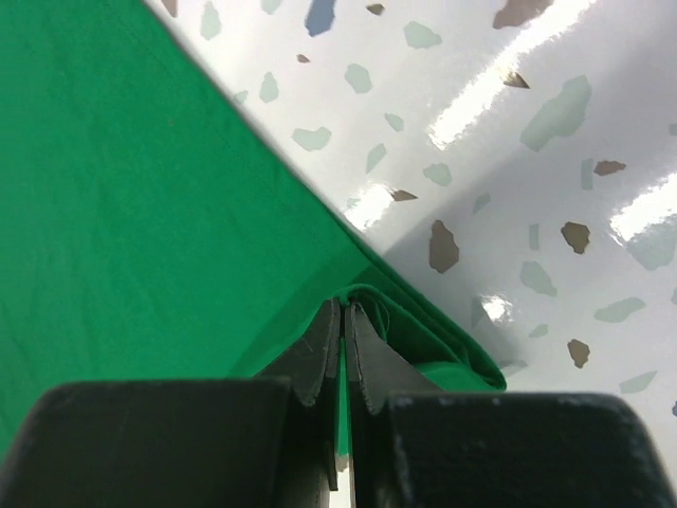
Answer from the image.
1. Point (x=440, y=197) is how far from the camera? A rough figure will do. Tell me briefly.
Point (x=440, y=197) has a depth from the camera of 164mm.
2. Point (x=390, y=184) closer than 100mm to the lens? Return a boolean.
false
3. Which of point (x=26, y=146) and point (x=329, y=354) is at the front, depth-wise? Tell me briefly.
Point (x=26, y=146) and point (x=329, y=354) differ in depth, and the closer of them is point (x=329, y=354).
